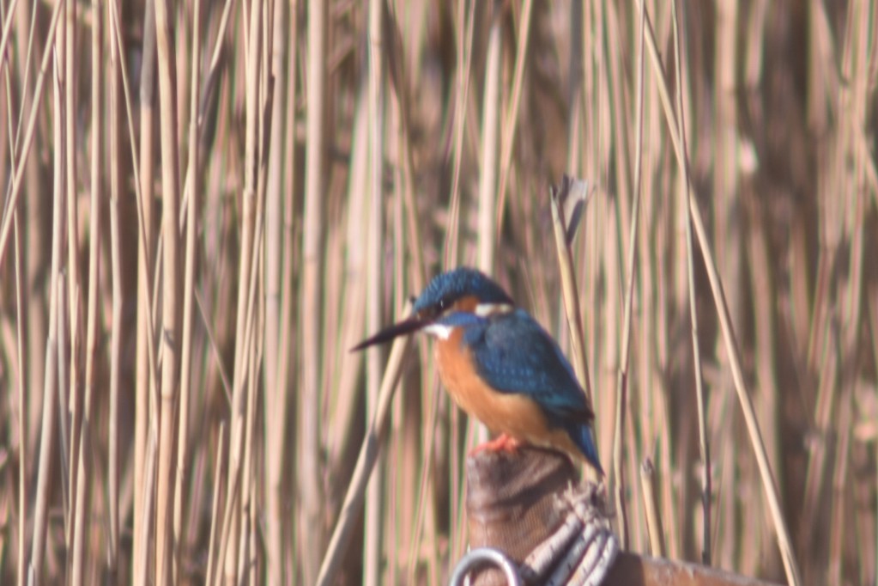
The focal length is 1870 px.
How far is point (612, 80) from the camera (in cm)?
103.3
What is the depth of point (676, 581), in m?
0.77
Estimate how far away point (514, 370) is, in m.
1.02
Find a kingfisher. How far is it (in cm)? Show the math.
Pixel: (499, 365)
Endpoints: (423, 290), (602, 470)
Size in the image = sqrt((602 - 423)^2 + (470 - 290)^2) = 254 px
Real size ≈ 13.9 cm
Distance from the camera = focal length * real size / size in the image = 1870 * 13.9 / 254 = 102.3 cm
